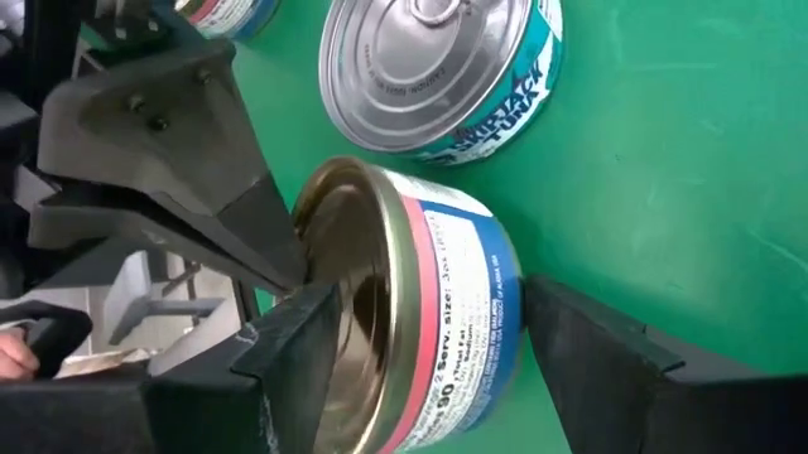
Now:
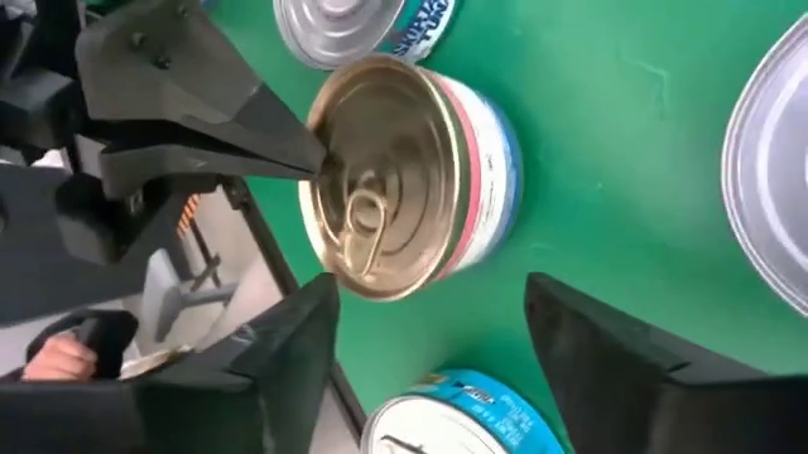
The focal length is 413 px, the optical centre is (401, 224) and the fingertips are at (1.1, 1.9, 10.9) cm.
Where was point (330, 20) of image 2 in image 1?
[383, 90]
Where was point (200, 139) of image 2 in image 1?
[169, 218]
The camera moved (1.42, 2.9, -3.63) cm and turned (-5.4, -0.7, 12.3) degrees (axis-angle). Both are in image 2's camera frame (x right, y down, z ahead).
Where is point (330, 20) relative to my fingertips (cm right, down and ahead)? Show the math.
Match in image 1: (383, 90)
Lens distortion: small
With the camera's turn undone = (383, 90) rotated by (5.4, 0.7, -12.3) degrees = (354, 53)
Shift in y = 53 - 20 = 33 px
Pixels from centre = 53 - 224 = -171 px
Depth = (focal length · move down - pixels from centre · move ahead) / shift = (413 · 2.9 - (-171) · (-3.63)) / 33 = (1197.7 - 620.73) / 33 = 576.97 / 33 = 17.5 cm
Right of the camera = (x - centre x) · depth / focal length = (330 - 401) · 17.5 / 413 = -3.0 cm
Down from the camera = (y - centre y) · depth / focal length = (20 - 224) · 17.5 / 413 = -8.6 cm
From the fingertips = (right, down, depth) - fingertips = (-3.0, -8.6, 17.5) - (1.1, 1.9, 10.9) = (-4.1, -10.5, 6.6) cm
If I closed now, would that point be between the fingertips? no
